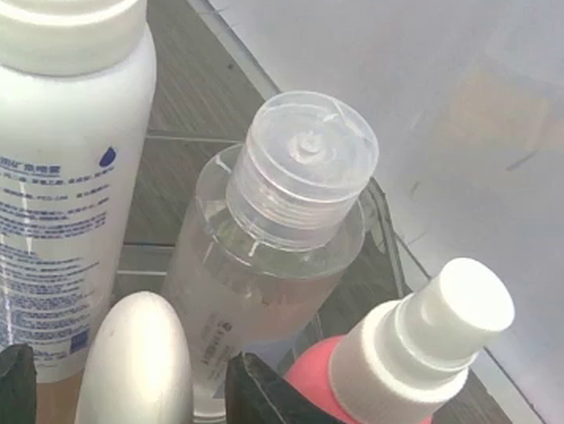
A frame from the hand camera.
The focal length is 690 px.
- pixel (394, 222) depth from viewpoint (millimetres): 461
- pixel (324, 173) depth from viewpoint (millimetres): 145
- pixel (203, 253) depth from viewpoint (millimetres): 166
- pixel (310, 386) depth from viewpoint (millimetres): 159
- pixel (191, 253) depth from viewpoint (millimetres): 170
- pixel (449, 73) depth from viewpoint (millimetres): 406
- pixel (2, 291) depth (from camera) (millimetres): 163
